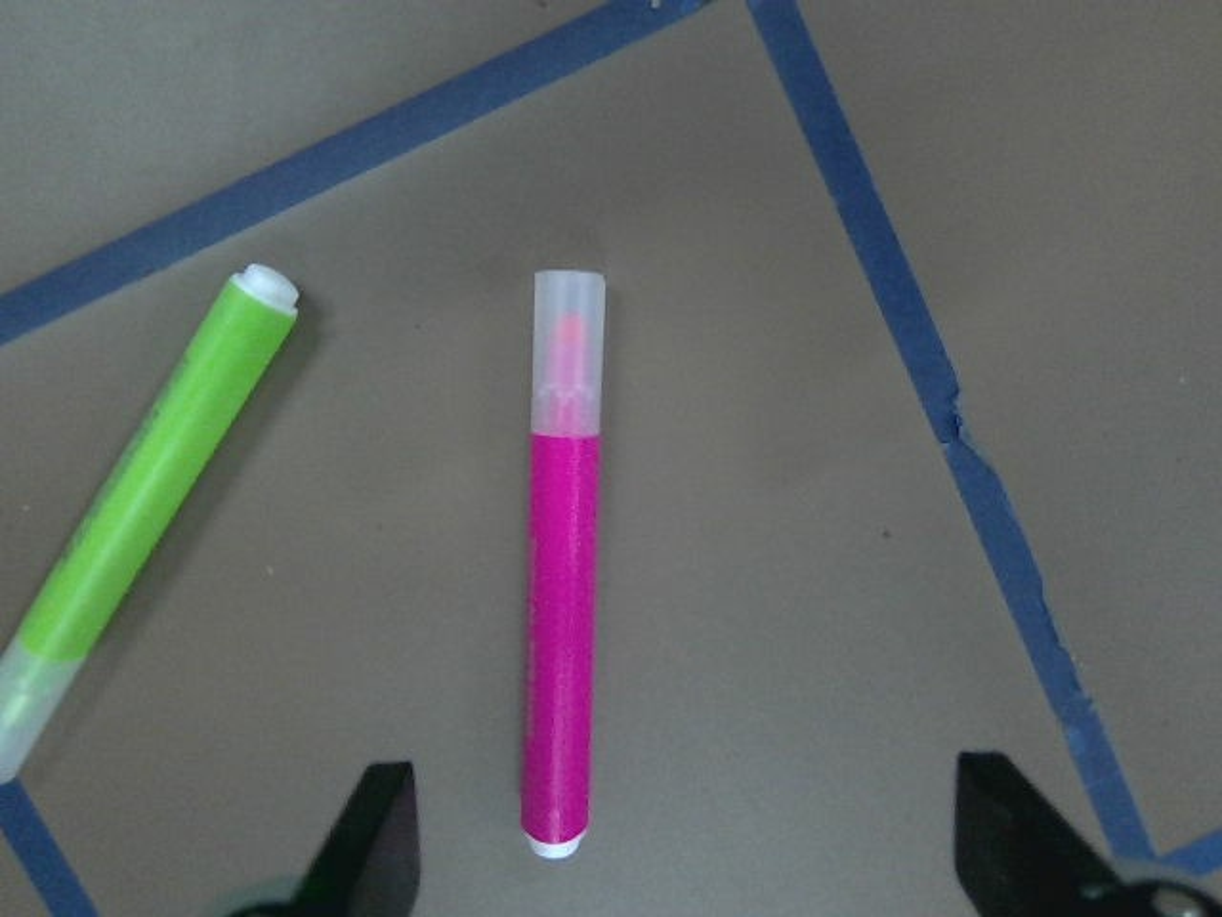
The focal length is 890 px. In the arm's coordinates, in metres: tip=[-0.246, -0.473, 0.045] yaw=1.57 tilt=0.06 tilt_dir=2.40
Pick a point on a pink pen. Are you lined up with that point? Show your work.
Pink pen: pixel (569, 297)
Going straight down, the gripper lands at: (657, 688)
Error right in the image ≈ -0.018 m
Error up in the image ≈ 0.090 m
Image right, in the arm's axes = (cos(yaw), sin(yaw)) = (cos(1.57), sin(1.57)) = (0.001, 1.000)
Image up, in the arm's axes = (-sin(yaw), cos(yaw)) = (-1.000, 0.001)
Move = error right × image right + error up × image up = -0.018 × (0.001, 1.000) + 0.090 × (-1.000, 0.001) = (-0.090, -0.018) m
Goal = tip + move = (-0.246, -0.473) + (-0.090, -0.018) = (-0.336, -0.491) m
Distance to move = √((-0.090)² + (-0.018)²) = 0.092 m
Lined up (within 0.02 m)? 0.092 ≥ 0.02, so no
